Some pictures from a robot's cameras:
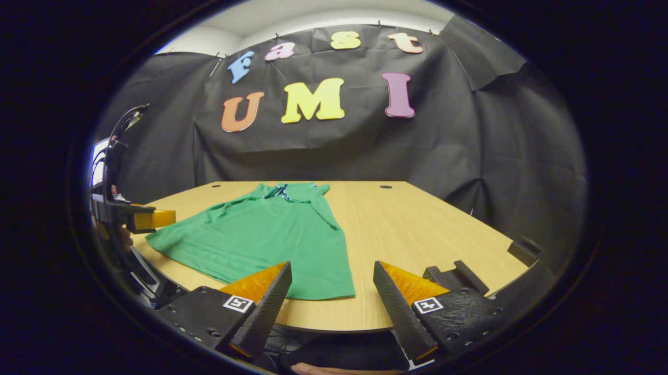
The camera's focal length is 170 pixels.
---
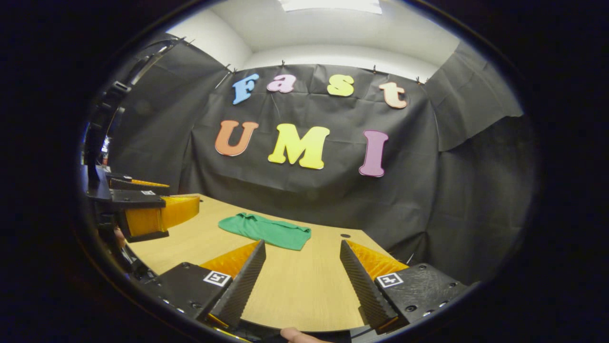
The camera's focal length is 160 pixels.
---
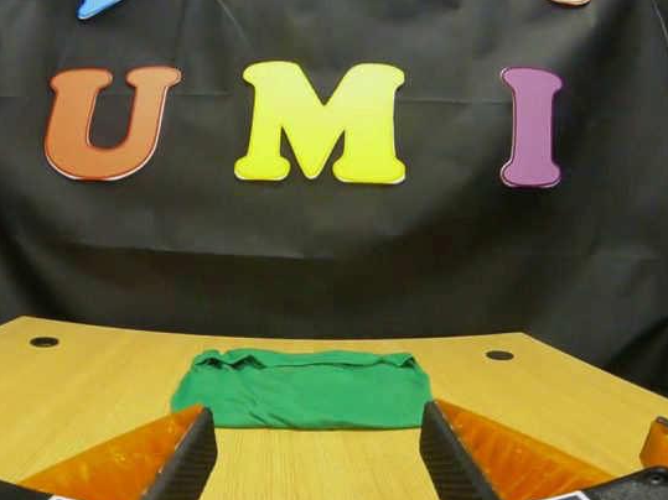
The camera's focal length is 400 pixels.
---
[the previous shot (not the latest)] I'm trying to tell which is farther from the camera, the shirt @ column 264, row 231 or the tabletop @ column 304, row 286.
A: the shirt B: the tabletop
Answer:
A: the shirt
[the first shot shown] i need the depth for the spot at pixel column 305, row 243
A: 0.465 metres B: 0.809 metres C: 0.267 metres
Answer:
C: 0.267 metres
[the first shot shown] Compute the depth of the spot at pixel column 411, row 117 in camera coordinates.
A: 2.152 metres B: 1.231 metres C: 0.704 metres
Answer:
C: 0.704 metres
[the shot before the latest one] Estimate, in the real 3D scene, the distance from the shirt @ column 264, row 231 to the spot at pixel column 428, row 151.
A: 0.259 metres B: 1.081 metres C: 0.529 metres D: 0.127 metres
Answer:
B: 1.081 metres
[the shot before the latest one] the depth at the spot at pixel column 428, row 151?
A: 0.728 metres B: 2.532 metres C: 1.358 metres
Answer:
A: 0.728 metres
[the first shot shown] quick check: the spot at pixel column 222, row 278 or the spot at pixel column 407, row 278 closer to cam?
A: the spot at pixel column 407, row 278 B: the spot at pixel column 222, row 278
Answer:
A: the spot at pixel column 407, row 278
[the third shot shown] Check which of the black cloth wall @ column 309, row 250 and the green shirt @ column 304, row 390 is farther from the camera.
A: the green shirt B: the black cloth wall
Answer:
B: the black cloth wall
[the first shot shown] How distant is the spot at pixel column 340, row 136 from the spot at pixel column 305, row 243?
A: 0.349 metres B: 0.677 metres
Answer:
B: 0.677 metres
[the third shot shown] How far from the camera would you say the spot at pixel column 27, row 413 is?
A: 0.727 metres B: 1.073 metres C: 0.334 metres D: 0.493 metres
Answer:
C: 0.334 metres
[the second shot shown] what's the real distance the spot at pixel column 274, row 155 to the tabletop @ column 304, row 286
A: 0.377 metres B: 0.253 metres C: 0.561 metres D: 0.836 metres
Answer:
D: 0.836 metres
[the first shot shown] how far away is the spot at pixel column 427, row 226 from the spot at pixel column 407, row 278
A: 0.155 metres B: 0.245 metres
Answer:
B: 0.245 metres
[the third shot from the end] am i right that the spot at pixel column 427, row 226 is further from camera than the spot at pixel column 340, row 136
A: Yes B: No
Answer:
B: No
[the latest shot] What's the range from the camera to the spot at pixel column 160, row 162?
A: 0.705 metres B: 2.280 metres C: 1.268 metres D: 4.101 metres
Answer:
A: 0.705 metres
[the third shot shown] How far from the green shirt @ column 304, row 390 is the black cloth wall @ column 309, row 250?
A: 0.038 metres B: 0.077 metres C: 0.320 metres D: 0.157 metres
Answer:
C: 0.320 metres
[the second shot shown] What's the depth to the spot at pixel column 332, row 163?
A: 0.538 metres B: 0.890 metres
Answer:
B: 0.890 metres
